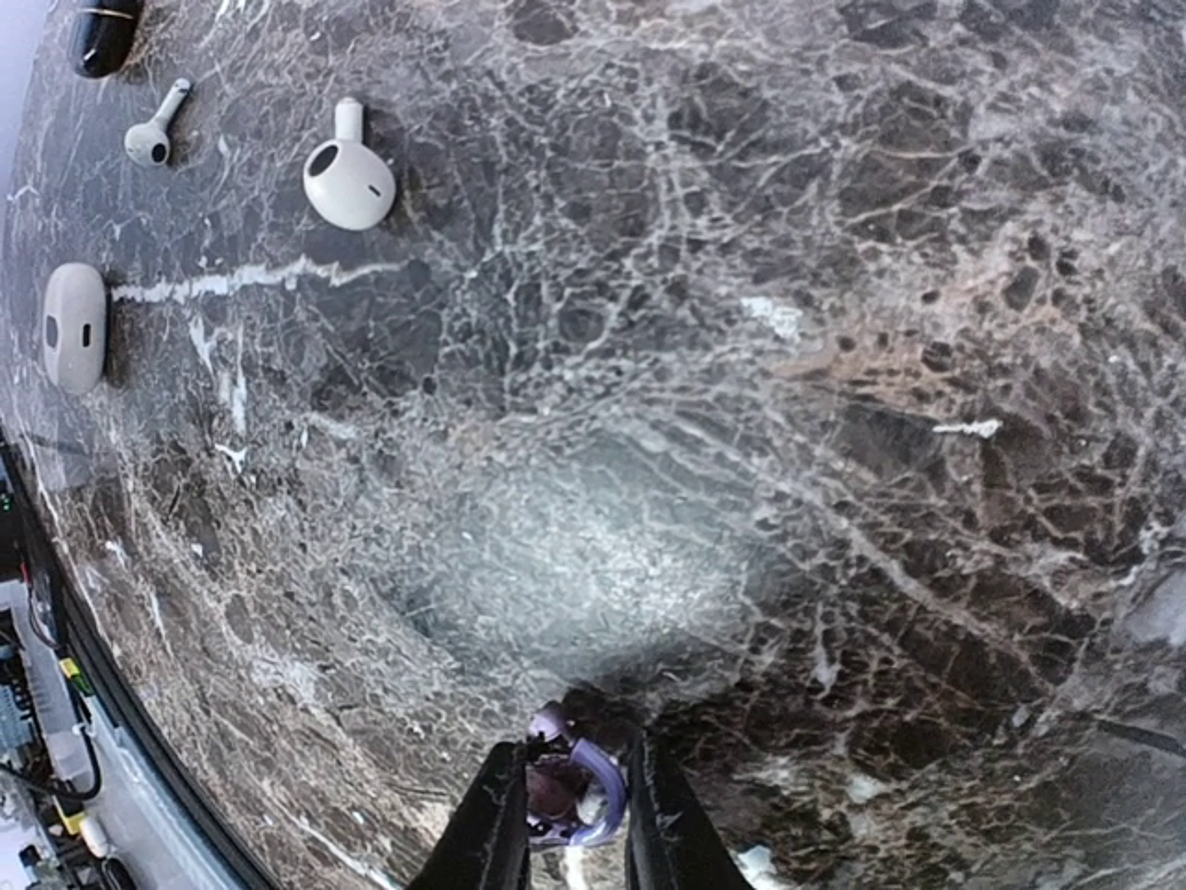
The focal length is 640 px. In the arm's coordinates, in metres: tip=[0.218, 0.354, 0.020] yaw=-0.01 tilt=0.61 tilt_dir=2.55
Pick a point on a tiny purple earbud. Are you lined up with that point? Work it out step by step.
Tiny purple earbud: pixel (562, 794)
Going straight down, the gripper lands at: (587, 759)
Offset right in the image ≈ -0.004 m
Offset up in the image ≈ -0.008 m
Image right, in the arm's axes = (cos(yaw), sin(yaw)) = (cos(-0.01), sin(-0.01)) = (1.000, -0.010)
Image up, in the arm's axes = (-sin(yaw), cos(yaw)) = (0.010, 1.000)
Move = offset right × image right + offset up × image up = -0.004 × (1.000, -0.010) + (-0.008) × (0.010, 1.000) = (-0.004, -0.008) m
Goal = tip + move = (0.218, 0.354) + (-0.004, -0.008) = (0.214, 0.346) m
Length of the move = √((-0.004)² + (-0.008)²) = 0.009 m
Lined up (within 0.02 m)? 0.009 < 0.02, so yes
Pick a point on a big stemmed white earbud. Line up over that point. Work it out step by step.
Big stemmed white earbud: pixel (349, 180)
Going straight down, the gripper lands at: (587, 759)
Offset right in the image ≈ -0.044 m
Offset up in the image ≈ 0.098 m
Image right, in the arm's axes = (cos(yaw), sin(yaw)) = (cos(-0.01), sin(-0.01)) = (1.000, -0.010)
Image up, in the arm's axes = (-sin(yaw), cos(yaw)) = (0.010, 1.000)
Move = offset right × image right + offset up × image up = -0.044 × (1.000, -0.010) + 0.098 × (0.010, 1.000) = (-0.043, 0.098) m
Goal = tip + move = (0.218, 0.354) + (-0.043, 0.098) = (0.175, 0.452) m
Length of the move = √((-0.043)² + 0.098²) = 0.107 m
Lined up to begin with (within 0.02 m)? 0.107 ≥ 0.02, so no
